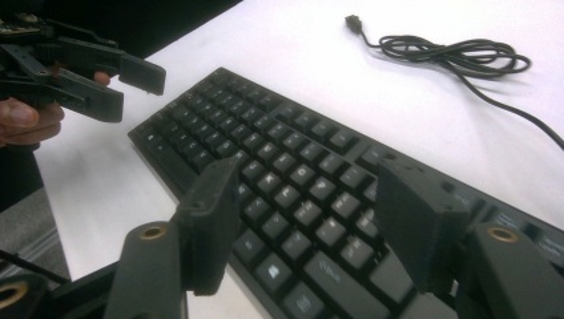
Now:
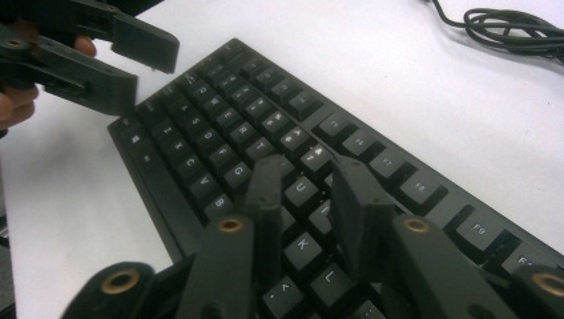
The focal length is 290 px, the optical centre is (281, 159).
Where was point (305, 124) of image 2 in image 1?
[271, 114]
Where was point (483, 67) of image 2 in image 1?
[393, 71]
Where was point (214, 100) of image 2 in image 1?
[207, 106]
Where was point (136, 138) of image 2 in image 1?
[151, 137]
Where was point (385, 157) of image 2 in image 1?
[321, 125]
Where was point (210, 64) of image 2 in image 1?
[203, 85]
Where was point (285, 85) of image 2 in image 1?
[257, 92]
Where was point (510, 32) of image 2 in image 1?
[408, 48]
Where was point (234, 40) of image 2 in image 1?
[221, 68]
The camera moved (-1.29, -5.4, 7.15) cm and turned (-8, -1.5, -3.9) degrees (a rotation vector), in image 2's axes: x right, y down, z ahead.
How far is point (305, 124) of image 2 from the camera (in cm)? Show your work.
Match in image 1: (271, 114)
Lens distortion: small
With the camera's turn undone = (271, 114) rotated by (8, 1.5, 3.9) degrees = (283, 71)
Shift in y = 71 - 124 = -53 px
Pixels from centre = 71 - 159 = -88 px
Depth = (focal length · move down - pixels from centre · move ahead) / shift = (290 · (-5.4) - (-88) · 7.15) / (-53) = (-1566 - (-629.2)) / (-53) = -936.8 / (-53) = 17.7 cm
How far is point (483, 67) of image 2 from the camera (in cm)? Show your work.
Match in image 1: (393, 71)
Lens distortion: small
With the camera's turn undone = (393, 71) rotated by (8, 1.5, 3.9) degrees = (416, 32)
Shift in x = 416 - 483 = -67 px
Pixels from centre = 416 - 281 = 135 px
Depth = (focal length · move right - pixels from centre · move ahead) / shift = (290 · (-1.29) - 135 · 7.15) / (-67) = (-374.1 - 965.25) / (-67) = -1339.35 / (-67) = 20.0 cm
